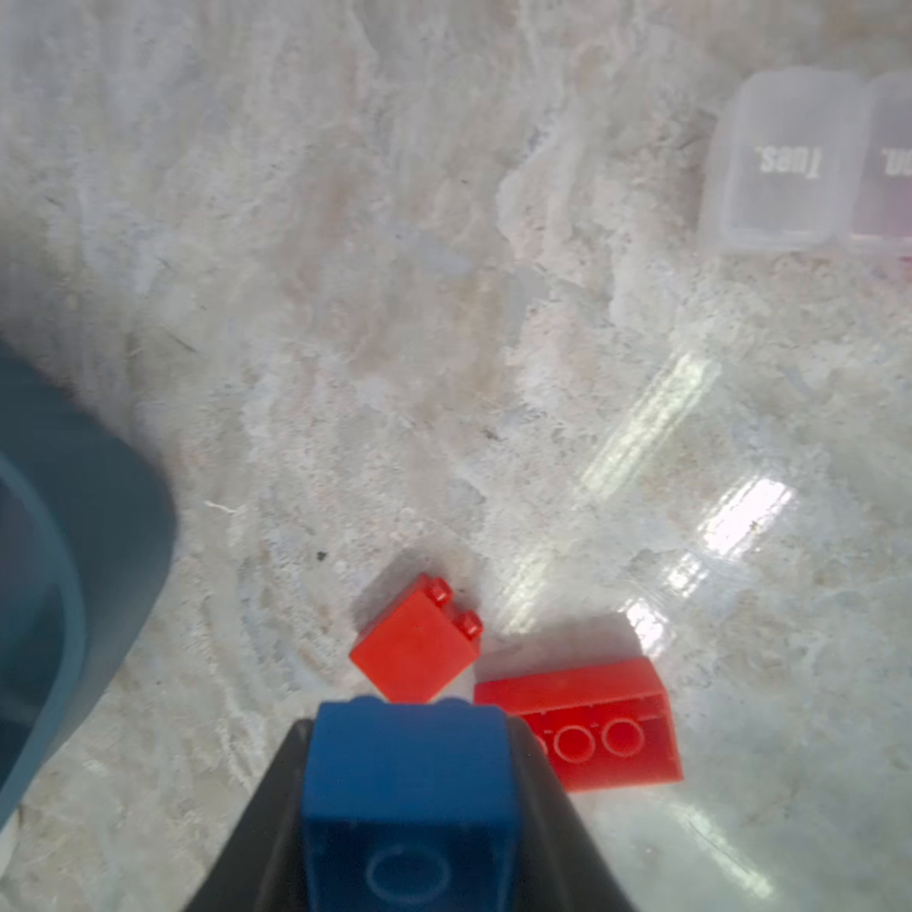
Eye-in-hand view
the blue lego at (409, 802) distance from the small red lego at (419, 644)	115 millimeters
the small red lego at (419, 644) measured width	41 millimeters
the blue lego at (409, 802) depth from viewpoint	70 millimeters
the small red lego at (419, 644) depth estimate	184 millimeters
